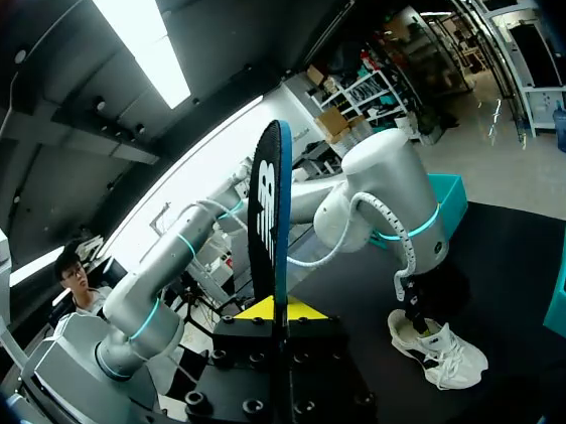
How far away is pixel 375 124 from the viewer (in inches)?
144.00

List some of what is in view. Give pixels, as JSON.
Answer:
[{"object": "insole", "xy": [268, 224]}]

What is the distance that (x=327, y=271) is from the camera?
88.4 cm

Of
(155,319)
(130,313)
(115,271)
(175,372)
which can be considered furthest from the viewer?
(115,271)

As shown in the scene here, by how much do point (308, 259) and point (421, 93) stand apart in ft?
10.686

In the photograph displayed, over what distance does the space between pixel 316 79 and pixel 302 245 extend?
4.342 meters

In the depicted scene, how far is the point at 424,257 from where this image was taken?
0.228 m

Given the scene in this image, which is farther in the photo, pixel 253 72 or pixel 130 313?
pixel 253 72

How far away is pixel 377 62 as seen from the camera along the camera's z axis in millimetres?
2381

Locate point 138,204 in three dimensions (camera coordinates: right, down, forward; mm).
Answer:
(-3385, -193, 4138)

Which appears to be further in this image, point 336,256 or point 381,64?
point 381,64

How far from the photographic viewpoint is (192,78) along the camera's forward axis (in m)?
3.075

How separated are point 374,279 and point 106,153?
3.491m

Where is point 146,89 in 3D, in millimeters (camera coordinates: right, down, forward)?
(-2055, -1886, 2315)

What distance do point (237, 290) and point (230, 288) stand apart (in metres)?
1.401

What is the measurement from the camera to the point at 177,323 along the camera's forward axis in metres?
0.373

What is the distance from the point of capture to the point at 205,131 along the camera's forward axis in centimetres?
434.3

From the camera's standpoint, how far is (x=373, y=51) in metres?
2.267
